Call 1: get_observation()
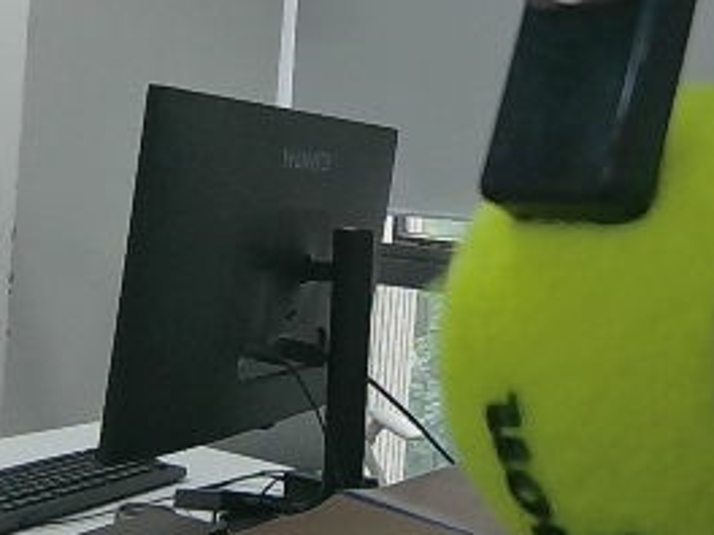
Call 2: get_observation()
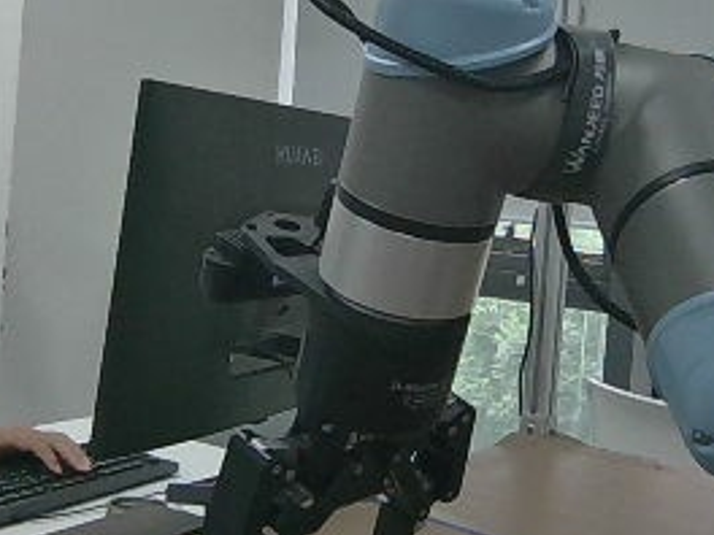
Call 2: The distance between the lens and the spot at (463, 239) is 0.50 meters.
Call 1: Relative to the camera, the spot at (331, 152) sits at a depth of 1.32 meters.
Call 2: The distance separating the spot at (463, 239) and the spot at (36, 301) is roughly 2.03 meters.
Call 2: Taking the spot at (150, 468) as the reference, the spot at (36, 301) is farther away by 0.94 meters.
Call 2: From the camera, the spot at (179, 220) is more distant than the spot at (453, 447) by 0.48 meters.
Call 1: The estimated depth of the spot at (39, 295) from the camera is 2.42 meters.
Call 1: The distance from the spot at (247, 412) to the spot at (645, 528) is 1.09 meters.
